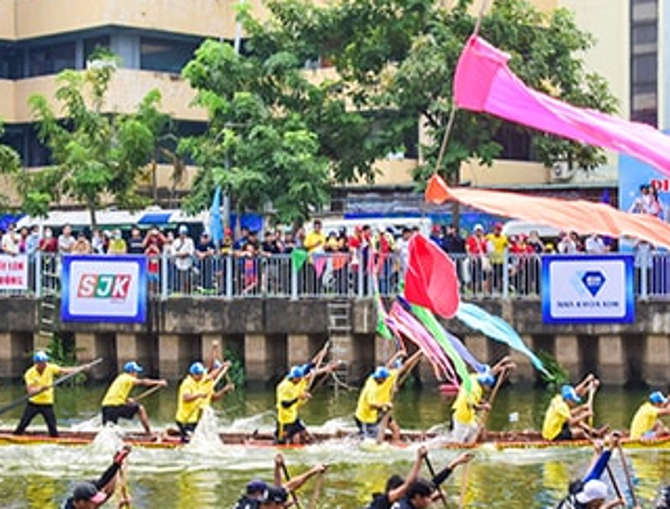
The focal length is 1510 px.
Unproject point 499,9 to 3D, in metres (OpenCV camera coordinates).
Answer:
(4.00, -5.96, 36.62)

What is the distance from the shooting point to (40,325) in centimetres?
3394

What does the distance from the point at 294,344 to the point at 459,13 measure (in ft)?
32.3

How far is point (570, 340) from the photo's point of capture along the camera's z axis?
31.3 meters

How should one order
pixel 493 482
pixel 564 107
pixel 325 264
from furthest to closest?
1. pixel 325 264
2. pixel 493 482
3. pixel 564 107

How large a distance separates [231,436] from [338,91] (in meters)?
15.4

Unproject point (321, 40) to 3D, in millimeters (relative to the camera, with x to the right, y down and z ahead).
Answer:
(-338, -5322, 37579)

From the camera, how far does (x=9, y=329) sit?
3439cm

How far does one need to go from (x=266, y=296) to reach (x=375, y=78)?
7.75 meters

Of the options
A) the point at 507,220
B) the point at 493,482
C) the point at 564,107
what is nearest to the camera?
the point at 564,107

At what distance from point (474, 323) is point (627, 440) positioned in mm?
3079

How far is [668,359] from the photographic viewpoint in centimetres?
3062

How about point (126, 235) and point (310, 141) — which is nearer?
point (310, 141)

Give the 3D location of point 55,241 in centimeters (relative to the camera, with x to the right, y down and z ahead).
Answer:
(-652, -30, 3545)

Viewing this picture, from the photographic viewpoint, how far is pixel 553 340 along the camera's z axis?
3148 centimetres

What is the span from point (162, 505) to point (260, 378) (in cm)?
1329

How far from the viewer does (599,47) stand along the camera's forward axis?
44.8 meters

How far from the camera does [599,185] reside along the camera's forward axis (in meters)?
43.0

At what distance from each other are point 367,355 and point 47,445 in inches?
391

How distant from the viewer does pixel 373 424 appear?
24199mm

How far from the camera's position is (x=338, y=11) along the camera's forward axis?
3743 cm

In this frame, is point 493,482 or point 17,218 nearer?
point 493,482

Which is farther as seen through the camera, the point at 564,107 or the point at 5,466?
the point at 5,466
